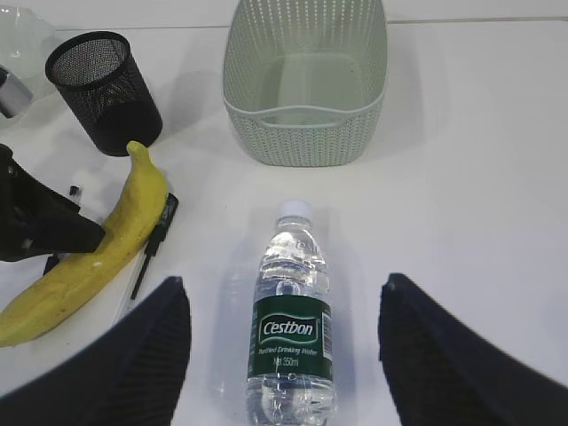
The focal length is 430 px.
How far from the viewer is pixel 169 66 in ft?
1.861

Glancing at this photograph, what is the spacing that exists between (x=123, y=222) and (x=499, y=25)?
49.5 centimetres

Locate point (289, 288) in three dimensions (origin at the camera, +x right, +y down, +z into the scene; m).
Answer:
(0.003, 0.068, 0.319)

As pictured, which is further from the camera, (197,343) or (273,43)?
(273,43)

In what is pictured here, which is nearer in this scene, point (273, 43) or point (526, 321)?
point (526, 321)

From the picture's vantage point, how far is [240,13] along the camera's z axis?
48.2 centimetres

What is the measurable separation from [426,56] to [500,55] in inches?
3.25

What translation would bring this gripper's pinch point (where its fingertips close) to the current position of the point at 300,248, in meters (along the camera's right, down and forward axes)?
(0.013, 0.017, 0.228)

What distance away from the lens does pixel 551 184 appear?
40.9cm

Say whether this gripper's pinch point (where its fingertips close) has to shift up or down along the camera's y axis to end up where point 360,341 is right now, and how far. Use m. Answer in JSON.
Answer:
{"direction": "down", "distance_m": 0.090}

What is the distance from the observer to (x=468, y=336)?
85 millimetres

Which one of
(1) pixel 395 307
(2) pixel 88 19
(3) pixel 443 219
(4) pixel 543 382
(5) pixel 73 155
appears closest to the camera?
(4) pixel 543 382

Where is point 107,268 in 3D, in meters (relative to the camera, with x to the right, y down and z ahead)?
(-0.157, 0.063, 0.386)

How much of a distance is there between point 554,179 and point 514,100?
106mm

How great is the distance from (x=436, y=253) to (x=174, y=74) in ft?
1.256

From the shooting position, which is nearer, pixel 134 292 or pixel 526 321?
pixel 526 321

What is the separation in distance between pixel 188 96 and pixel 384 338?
18.53 inches

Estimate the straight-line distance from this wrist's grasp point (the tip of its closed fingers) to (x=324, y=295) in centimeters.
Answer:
21.5

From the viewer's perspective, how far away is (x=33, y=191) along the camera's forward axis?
32.3 cm

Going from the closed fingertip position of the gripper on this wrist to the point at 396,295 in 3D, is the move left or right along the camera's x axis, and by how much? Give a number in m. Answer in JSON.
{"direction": "right", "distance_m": 0.027}

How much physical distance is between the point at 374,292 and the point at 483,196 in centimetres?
14.2

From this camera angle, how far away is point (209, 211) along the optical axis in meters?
0.432

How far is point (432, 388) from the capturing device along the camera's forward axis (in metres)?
0.083

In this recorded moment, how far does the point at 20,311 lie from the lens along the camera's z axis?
347mm

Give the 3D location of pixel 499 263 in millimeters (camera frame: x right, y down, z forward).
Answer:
(181, 56, 371)

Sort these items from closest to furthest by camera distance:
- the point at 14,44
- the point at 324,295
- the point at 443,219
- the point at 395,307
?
the point at 395,307, the point at 324,295, the point at 443,219, the point at 14,44

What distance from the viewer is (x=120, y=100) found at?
43.4 cm
